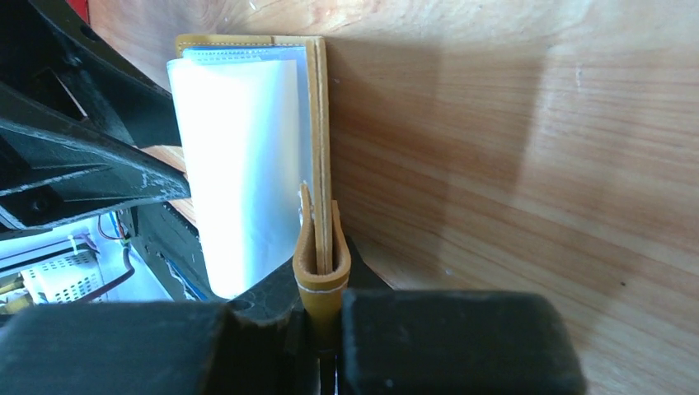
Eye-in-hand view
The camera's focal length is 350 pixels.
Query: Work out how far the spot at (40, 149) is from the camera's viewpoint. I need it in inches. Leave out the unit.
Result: 6.0
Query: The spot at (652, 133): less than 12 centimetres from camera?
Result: yes
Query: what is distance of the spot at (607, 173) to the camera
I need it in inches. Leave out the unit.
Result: 3.1
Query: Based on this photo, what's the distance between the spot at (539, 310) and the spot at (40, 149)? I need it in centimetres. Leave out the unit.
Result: 19.6
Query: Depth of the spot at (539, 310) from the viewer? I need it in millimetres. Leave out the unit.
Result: 34
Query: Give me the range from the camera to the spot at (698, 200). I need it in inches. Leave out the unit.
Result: 2.8
